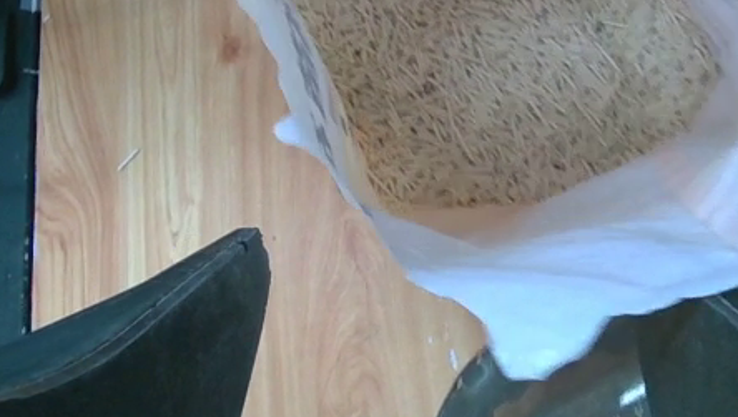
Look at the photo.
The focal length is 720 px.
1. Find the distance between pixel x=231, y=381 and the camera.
135 mm
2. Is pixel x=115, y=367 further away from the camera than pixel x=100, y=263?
Nope
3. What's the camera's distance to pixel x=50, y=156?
400 mm
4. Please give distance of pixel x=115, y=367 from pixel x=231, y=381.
47 mm
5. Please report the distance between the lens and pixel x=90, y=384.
85 mm
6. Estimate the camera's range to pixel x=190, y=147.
378 mm
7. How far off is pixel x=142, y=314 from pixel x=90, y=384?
19 mm
